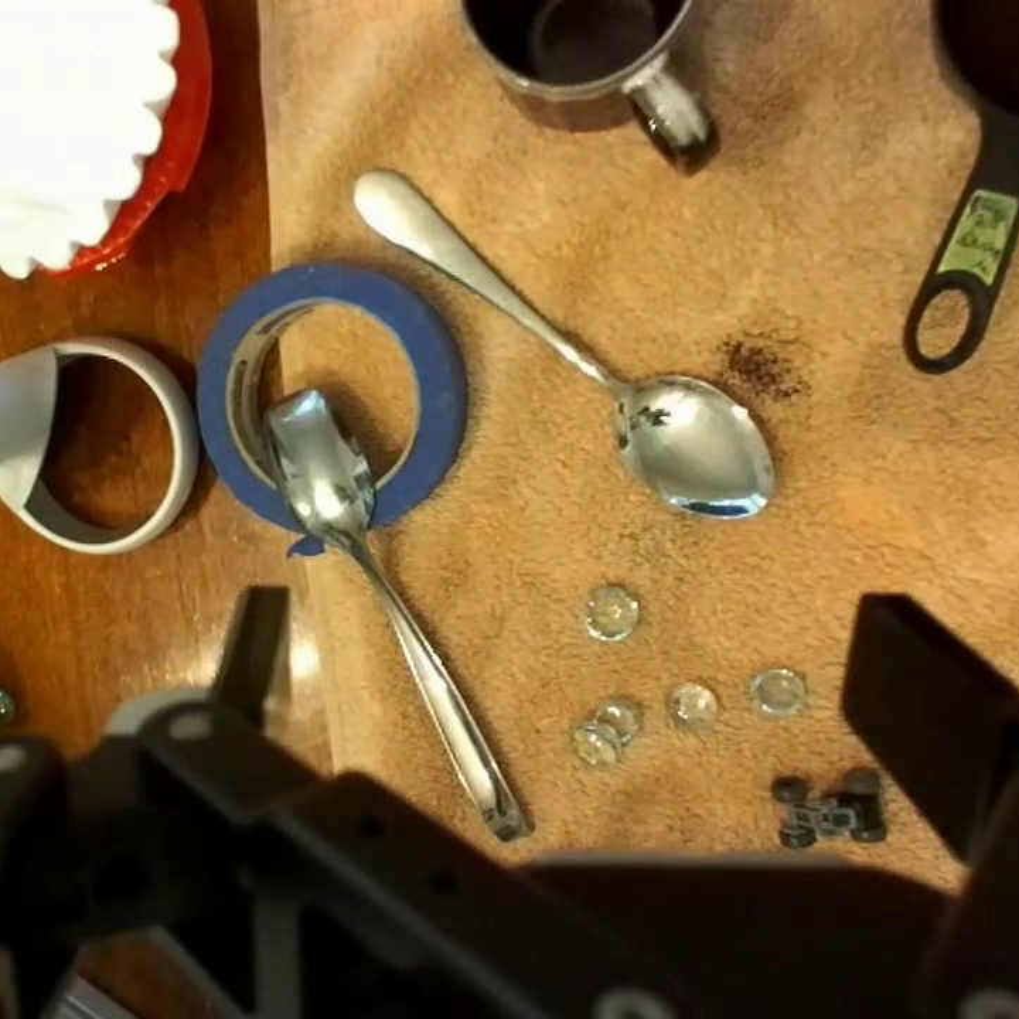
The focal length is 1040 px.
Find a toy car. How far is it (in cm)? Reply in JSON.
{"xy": [828, 813], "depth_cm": 38.8}
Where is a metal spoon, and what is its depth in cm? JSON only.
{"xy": [692, 445], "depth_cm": 38.3}
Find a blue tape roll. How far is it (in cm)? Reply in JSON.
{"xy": [440, 382], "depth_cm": 39.5}
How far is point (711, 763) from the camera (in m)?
0.41
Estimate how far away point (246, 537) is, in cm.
45.6
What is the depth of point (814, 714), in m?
0.40
